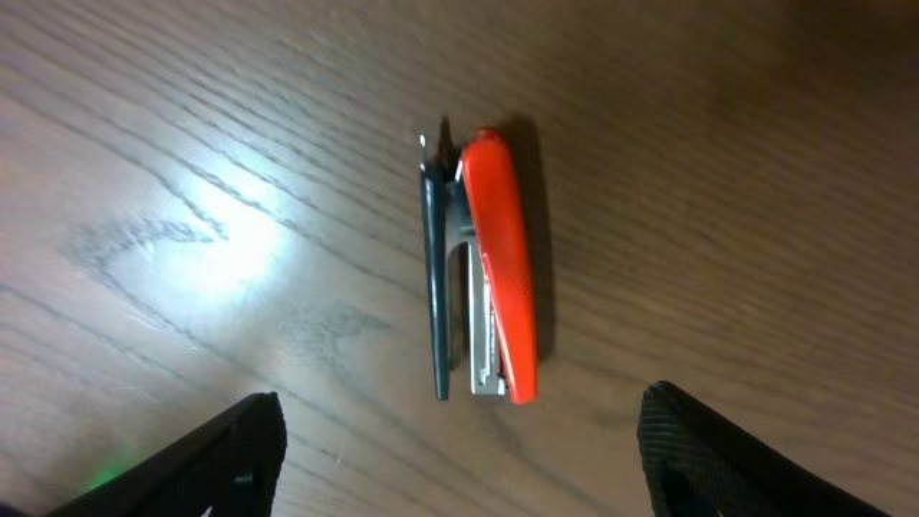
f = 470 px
To center on the stapler at (494, 266), the arm must translate right.
Seen from the wrist camera, the stapler at (494, 266) sits off the gripper axis vertically, at 0.2 centimeters up.
The stapler at (494, 266) appears at a camera distance of 15.9 centimeters.
